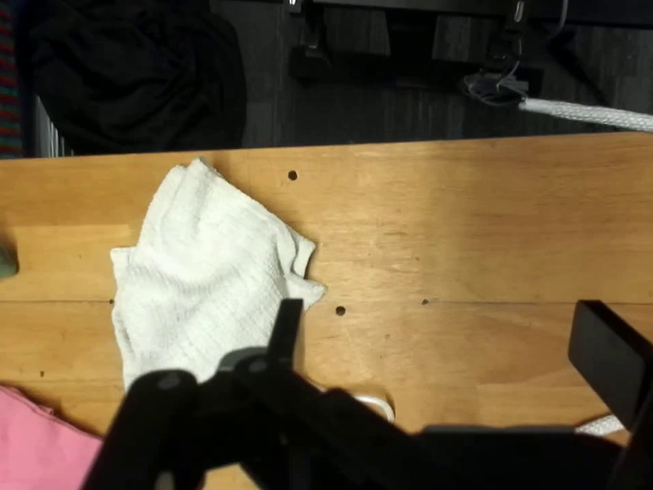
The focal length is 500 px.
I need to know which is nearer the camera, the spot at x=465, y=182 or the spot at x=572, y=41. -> the spot at x=465, y=182
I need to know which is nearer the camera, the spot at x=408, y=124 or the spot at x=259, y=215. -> the spot at x=259, y=215
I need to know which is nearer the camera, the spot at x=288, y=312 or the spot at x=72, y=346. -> the spot at x=288, y=312
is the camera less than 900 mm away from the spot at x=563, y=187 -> yes
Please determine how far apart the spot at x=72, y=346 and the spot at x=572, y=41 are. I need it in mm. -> about 1249 mm
